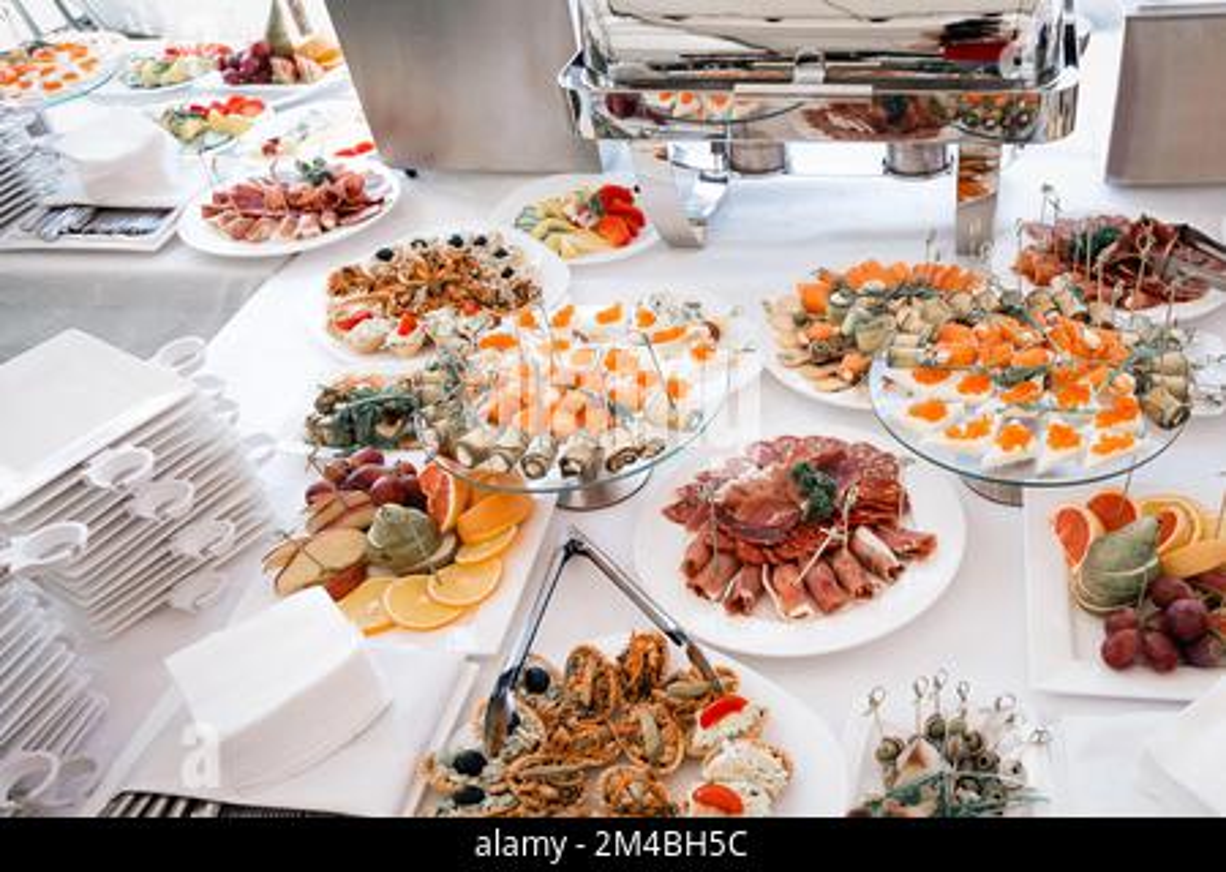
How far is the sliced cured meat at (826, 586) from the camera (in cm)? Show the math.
Endpoints: (810, 566), (838, 610)
True span ~ 5.8 cm
Apparent span = sqrt((838 - 810)**2 + (610 - 566)**2) = 52 px
Focal length ~ 1070 px
Depth = focal length * true span / apparent span = 1070 * 5.8 / 52 = 119.3 cm
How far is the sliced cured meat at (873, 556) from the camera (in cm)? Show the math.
Endpoints: (853, 531), (897, 576)
True span ~ 7.2 cm
Apparent span = sqrt((897 - 853)**2 + (576 - 531)**2) = 63 px
Depth = focal length * true span / apparent span = 1070 * 7.2 / 63 = 122.3 cm
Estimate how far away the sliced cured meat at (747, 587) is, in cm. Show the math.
Endpoints: (745, 566), (745, 615)
True span ~ 5.6 cm
Apparent span = 615 - 566 = 49 px
Depth = focal length * true span / apparent span = 1070 * 5.6 / 49 = 122.3 cm
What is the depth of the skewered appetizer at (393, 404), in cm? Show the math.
Endpoints: (304, 426), (459, 398)
True span ~ 22.3 cm
Apparent span = sqrt((459 - 304)**2 + (426 - 398)**2) = 158 px
Depth = focal length * true span / apparent span = 1070 * 22.3 / 158 = 151.0 cm
